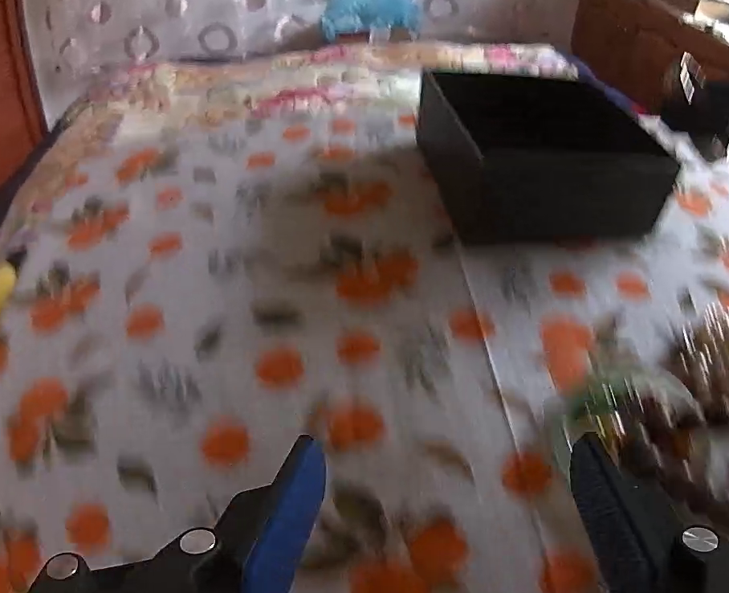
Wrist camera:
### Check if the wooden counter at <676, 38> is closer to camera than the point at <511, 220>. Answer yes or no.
No

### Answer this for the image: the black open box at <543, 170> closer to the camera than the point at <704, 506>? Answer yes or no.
No

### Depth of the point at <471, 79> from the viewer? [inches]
12.2 in

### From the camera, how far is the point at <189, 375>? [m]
0.204 m

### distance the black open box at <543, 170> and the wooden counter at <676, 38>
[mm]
1777 mm

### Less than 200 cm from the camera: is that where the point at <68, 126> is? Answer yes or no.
Yes

